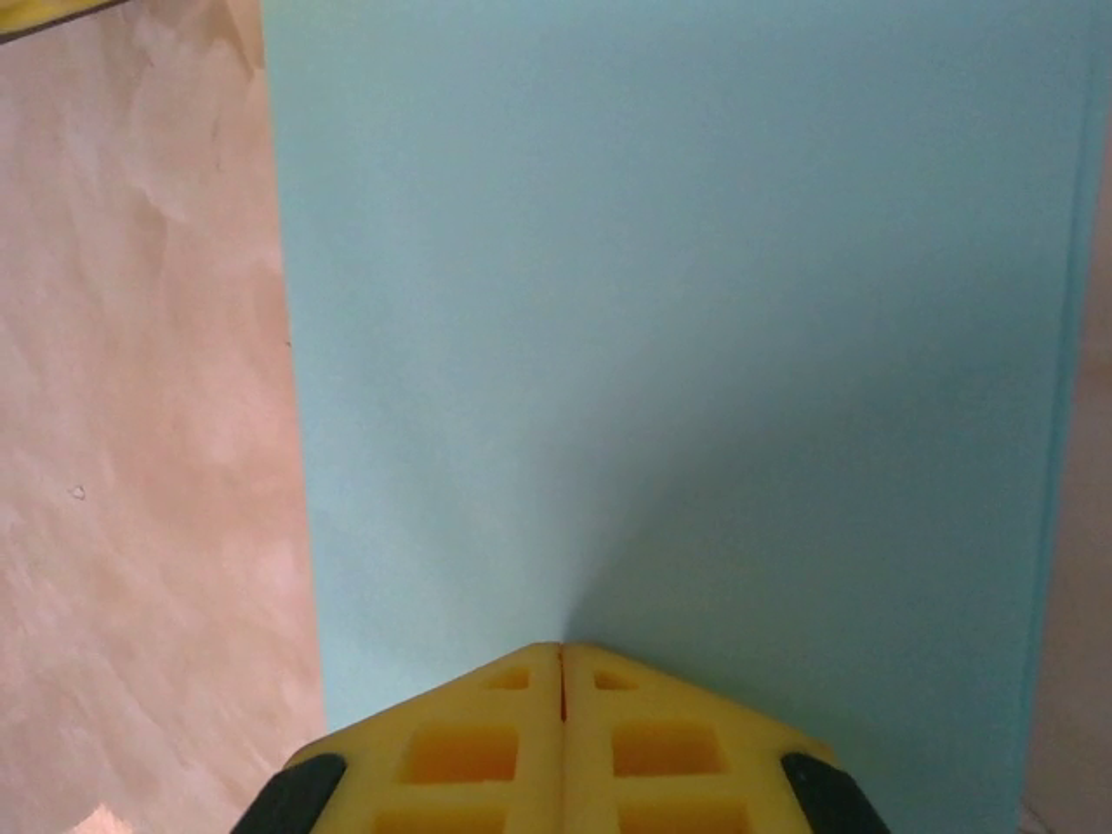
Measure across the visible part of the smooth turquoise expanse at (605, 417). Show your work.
Actual size: about 10.0 cm
Opposite edges: (301, 417), (1065, 417)
Size in pixels = 1065 - 301 = 764 px
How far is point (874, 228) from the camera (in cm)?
6.2
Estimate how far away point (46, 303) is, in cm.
14.6
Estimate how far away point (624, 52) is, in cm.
7.1
